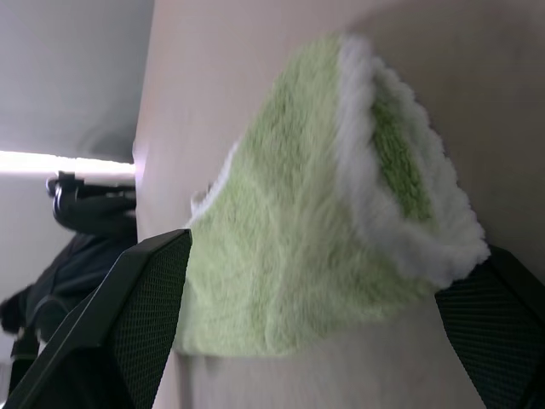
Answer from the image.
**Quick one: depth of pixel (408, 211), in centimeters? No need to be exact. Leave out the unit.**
7

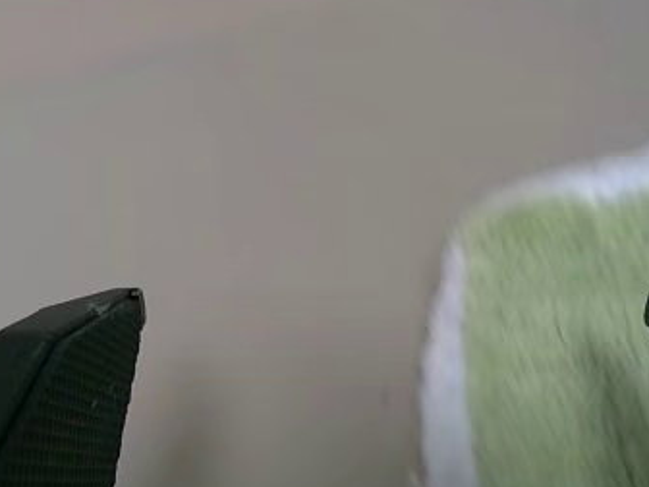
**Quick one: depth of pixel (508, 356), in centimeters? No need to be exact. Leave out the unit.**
15

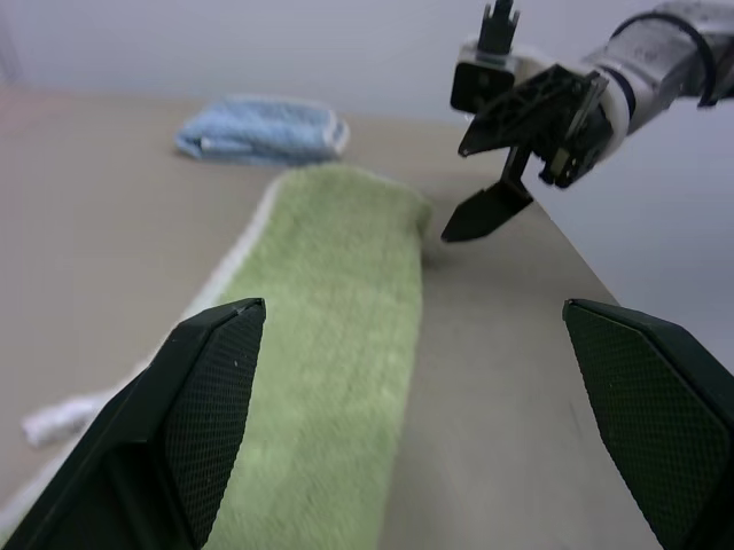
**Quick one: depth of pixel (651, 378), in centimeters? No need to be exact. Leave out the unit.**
7

